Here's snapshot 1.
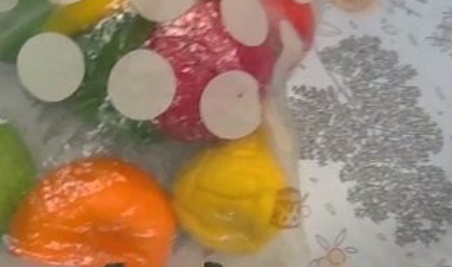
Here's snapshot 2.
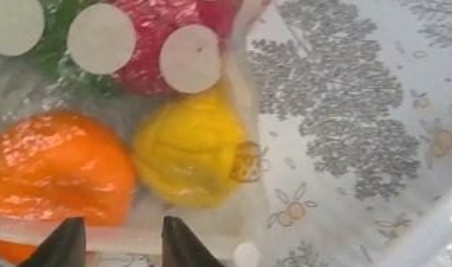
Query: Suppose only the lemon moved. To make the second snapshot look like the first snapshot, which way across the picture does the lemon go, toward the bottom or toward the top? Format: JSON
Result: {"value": "toward the bottom"}
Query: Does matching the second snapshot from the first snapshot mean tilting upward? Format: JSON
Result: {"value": "no"}
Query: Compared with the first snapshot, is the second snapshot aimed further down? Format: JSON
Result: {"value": "yes"}
